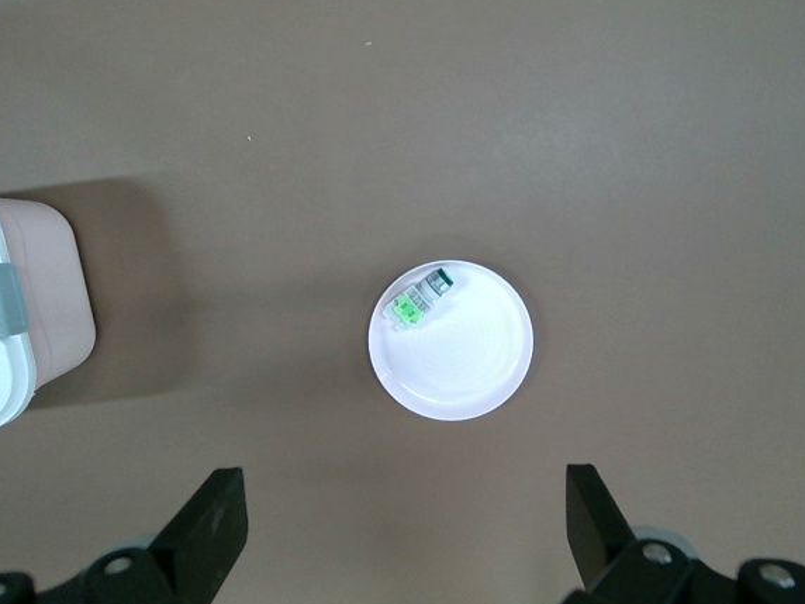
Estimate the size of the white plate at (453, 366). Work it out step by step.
Actual size: about 18.4 cm
Edges: (369, 340), (532, 340)
Apparent size = 532 - 369 = 163 px
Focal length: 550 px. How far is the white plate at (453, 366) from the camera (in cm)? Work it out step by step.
Distance = focal length * actual size / apparent size = 550 * 18.4 / 163 = 62.1 cm
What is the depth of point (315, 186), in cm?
60.6
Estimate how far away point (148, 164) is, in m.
0.61
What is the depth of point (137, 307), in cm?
63.3
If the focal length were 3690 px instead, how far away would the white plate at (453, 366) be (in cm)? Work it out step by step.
Distance = focal length * actual size / apparent size = 3690 * 18.4 / 163 = 416.5 cm
